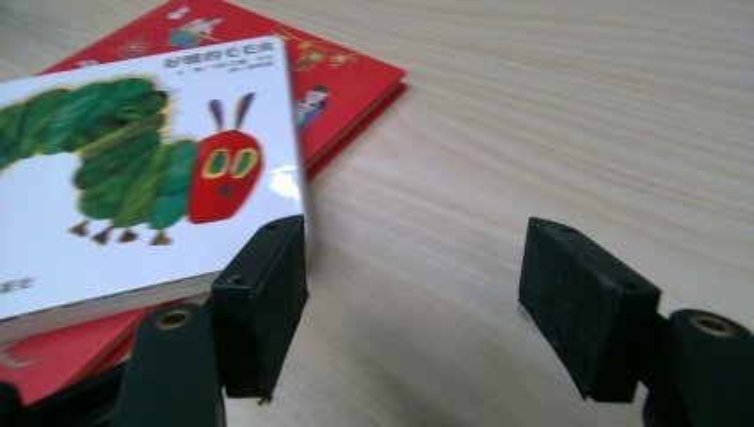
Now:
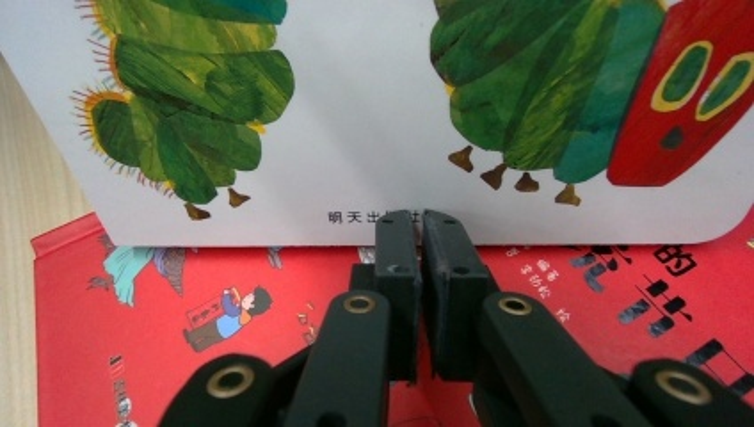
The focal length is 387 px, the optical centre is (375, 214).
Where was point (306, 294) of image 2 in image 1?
out of view
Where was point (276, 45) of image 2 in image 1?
out of view
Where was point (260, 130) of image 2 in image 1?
out of view
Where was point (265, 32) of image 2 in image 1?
out of view
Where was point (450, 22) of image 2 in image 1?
moved
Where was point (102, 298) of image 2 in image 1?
out of view
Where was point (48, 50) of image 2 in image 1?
out of view
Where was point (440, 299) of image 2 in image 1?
on the gripper
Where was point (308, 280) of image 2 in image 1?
out of view
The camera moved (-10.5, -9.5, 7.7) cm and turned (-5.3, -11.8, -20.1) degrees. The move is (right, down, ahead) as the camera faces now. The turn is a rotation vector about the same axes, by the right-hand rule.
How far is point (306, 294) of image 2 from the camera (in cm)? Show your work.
In image 1: out of view, so can't triangulate
Depth: about 11.1 cm
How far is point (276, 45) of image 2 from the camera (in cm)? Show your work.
In image 1: out of view, so can't triangulate
Depth: about 7.7 cm
